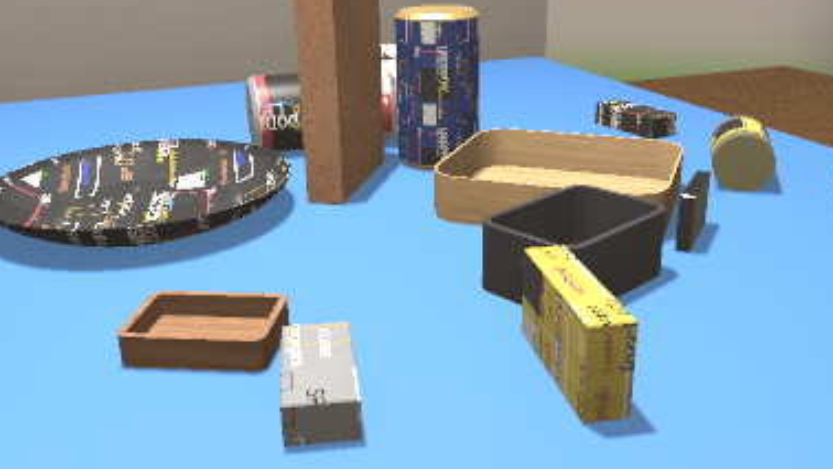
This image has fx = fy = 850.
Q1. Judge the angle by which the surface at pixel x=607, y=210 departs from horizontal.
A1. 90 deg

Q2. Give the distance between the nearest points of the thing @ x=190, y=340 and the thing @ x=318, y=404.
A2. 0.6 centimetres

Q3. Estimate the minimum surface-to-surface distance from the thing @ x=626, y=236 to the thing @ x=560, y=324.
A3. 0.9 centimetres

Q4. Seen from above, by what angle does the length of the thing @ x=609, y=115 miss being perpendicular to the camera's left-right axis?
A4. 30 deg

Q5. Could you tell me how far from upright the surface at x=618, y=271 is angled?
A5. 0 deg

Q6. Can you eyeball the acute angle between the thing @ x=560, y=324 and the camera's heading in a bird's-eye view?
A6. 10 deg

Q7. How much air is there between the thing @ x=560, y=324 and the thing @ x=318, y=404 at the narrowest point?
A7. 8.5 centimetres

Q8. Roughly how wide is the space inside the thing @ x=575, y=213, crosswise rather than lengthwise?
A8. 5.6 centimetres

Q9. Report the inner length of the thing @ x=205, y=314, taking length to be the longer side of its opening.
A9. 6.3 centimetres

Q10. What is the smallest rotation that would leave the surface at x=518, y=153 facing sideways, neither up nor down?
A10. 0 deg

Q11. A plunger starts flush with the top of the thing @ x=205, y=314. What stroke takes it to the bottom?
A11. 1.2 centimetres

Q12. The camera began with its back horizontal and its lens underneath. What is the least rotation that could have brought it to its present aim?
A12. 69 deg

